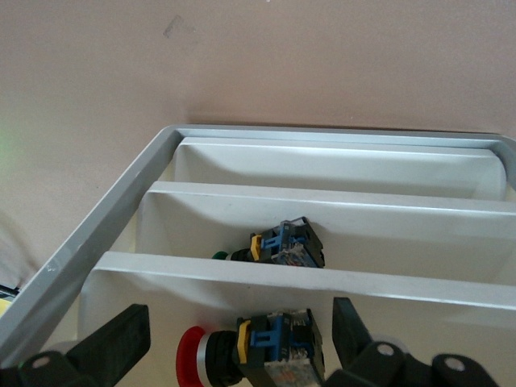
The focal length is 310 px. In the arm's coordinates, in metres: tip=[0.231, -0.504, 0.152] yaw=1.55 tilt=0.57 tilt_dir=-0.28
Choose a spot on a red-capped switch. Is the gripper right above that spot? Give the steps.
Red-capped switch: pixel (250, 351)
Going straight down, the gripper lands at: (243, 304)
Offset right in the image ≈ 0.007 m
Offset up in the image ≈ -0.010 m
Image right, in the arm's axes = (cos(yaw), sin(yaw)) = (cos(1.55), sin(1.55)) = (0.021, 1.000)
Image up, in the arm's axes = (-sin(yaw), cos(yaw)) = (-1.000, 0.021)
Move = offset right × image right + offset up × image up = 0.007 × (0.021, 1.000) + (-0.010) × (-1.000, 0.021) = (0.010, 0.007) m
Goal = tip + move = (0.231, -0.504) + (0.010, 0.007) = (0.241, -0.497) m
Length of the move = √(0.010² + 0.007²) = 0.012 m
Lined up (within 0.02 m)? 0.012 < 0.02, so yes
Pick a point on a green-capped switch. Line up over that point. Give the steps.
Green-capped switch: pixel (283, 245)
Going straight down, the gripper lands at: (243, 304)
Offset right in the image ≈ 0.018 m
Offset up in the image ≈ 0.000 m
Image right, in the arm's axes = (cos(yaw), sin(yaw)) = (cos(1.55), sin(1.55)) = (0.021, 1.000)
Image up, in the arm's axes = (-sin(yaw), cos(yaw)) = (-1.000, 0.021)
Move = offset right × image right + offset up × image up = 0.018 × (0.021, 1.000) + 0.000 × (-1.000, 0.021) = (0.000, 0.018) m
Goal = tip + move = (0.231, -0.504) + (0.000, 0.018) = (0.231, -0.486) m
Length of the move = √(0.000² + 0.018²) = 0.018 m
Lined up before the move (within 0.02 m)? 0.018 < 0.02, so yes
